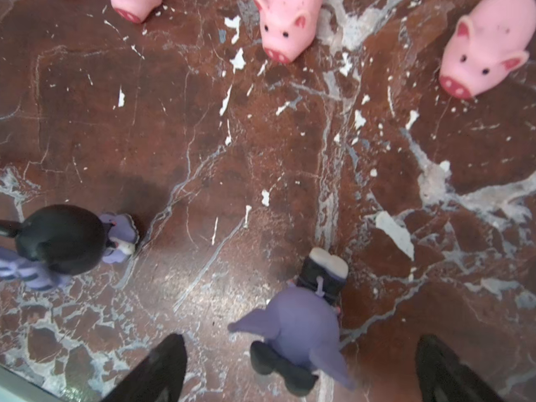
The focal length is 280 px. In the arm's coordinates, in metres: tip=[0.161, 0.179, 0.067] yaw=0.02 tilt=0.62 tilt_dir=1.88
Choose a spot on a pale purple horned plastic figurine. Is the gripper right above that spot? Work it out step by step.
Pale purple horned plastic figurine: pixel (295, 324)
Spot straight below the gripper: (307, 319)
Offset right in the image ≈ -0.005 m
Offset up in the image ≈ -0.002 m
Image right, in the arm's axes = (cos(yaw), sin(yaw)) = (cos(0.02), sin(0.02)) = (1.000, 0.020)
Image up, in the arm's axes = (-sin(yaw), cos(yaw)) = (-0.020, 1.000)
Move = offset right · image right + offset up · image up = -0.005 · (1.000, 0.020) + (-0.002) · (-0.020, 1.000) = (-0.005, -0.002) m
Goal = tip + move = (0.161, 0.179) + (-0.005, -0.002) = (0.156, 0.177) m
Length of the move = √((-0.005)² + (-0.002)²) = 0.005 m
Lined up (within 0.02 m)? 0.005 < 0.02, so yes
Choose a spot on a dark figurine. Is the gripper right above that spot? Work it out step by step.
Dark figurine: pixel (64, 240)
Spot straight below the gripper: (307, 319)
Offset right in the image ≈ -0.109 m
Offset up in the image ≈ 0.032 m
Image right, in the arm's axes = (cos(yaw), sin(yaw)) = (cos(0.02), sin(0.02)) = (1.000, 0.020)
Image up, in the arm's axes = (-sin(yaw), cos(yaw)) = (-0.020, 1.000)
Move = offset right · image right + offset up · image up = -0.109 · (1.000, 0.020) + 0.032 · (-0.020, 1.000) = (-0.110, 0.030) m
Goal = tip + move = (0.161, 0.179) + (-0.110, 0.030) = (0.051, 0.209) m
Length of the move = √((-0.110)² + 0.030²) = 0.114 m
Lined up (within 0.02 m)? 0.114 ≥ 0.02, so no
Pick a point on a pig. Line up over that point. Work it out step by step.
Pig: pixel (485, 52)
Spot straight below the gripper: (307, 319)
Offset right in the image ≈ 0.081 m
Offset up in the image ≈ 0.109 m
Image right, in the arm's axes = (cos(yaw), sin(yaw)) = (cos(0.02), sin(0.02)) = (1.000, 0.020)
Image up, in the arm's axes = (-sin(yaw), cos(yaw)) = (-0.020, 1.000)
Move = offset right · image right + offset up · image up = 0.081 · (1.000, 0.020) + 0.109 · (-0.020, 1.000) = (0.079, 0.111) m
Goal = tip + move = (0.161, 0.179) + (0.079, 0.111) = (0.240, 0.290) m
Length of the move = √(0.079² + 0.111²) = 0.136 m
Lined up already (within 0.02 m)? 0.136 ≥ 0.02, so no
